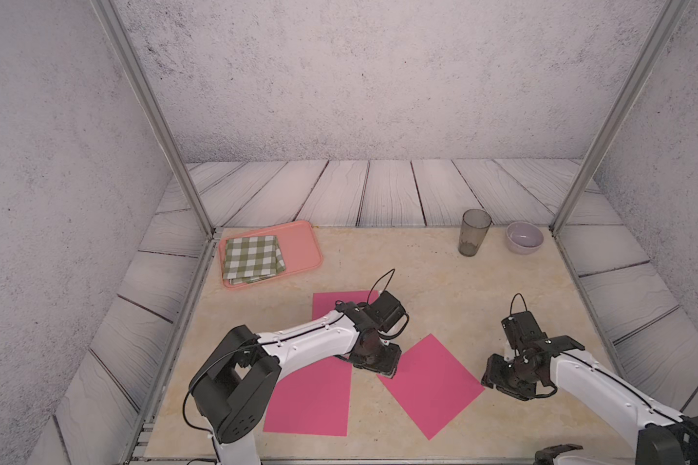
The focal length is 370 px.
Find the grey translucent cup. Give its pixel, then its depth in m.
(476, 223), 1.067 m
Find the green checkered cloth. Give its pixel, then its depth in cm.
(247, 259), 114.4 cm
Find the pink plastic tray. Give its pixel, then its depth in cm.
(299, 249), 117.5 cm
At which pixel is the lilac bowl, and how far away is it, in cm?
(521, 237), 116.3 cm
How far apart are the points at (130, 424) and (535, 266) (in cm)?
117.1
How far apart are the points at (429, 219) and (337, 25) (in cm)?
65.5
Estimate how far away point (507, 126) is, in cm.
100.3
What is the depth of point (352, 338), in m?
0.610
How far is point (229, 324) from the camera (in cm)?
101.5
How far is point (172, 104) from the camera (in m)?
0.953
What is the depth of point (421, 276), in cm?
111.7
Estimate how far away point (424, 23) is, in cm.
82.1
